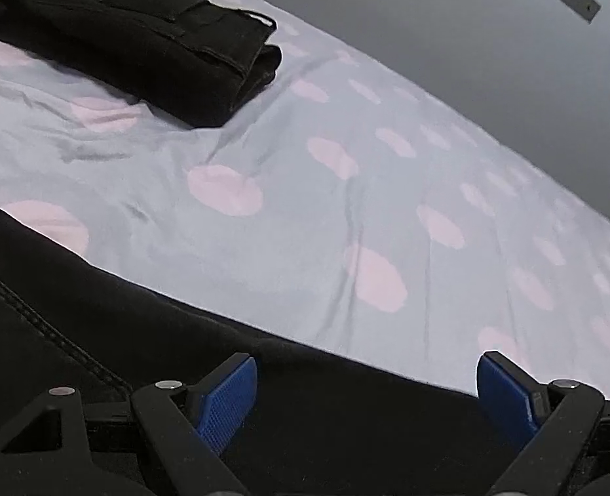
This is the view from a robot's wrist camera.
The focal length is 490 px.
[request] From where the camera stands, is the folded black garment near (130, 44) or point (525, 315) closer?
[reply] the folded black garment near (130, 44)
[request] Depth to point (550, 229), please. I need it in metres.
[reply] 0.812 metres
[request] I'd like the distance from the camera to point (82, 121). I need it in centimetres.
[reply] 37.7 centimetres
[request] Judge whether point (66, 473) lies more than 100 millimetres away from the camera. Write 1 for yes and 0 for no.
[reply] 0
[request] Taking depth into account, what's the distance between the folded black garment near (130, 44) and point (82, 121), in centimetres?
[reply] 9.7 centimetres
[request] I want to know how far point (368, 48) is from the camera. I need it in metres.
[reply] 1.809 metres
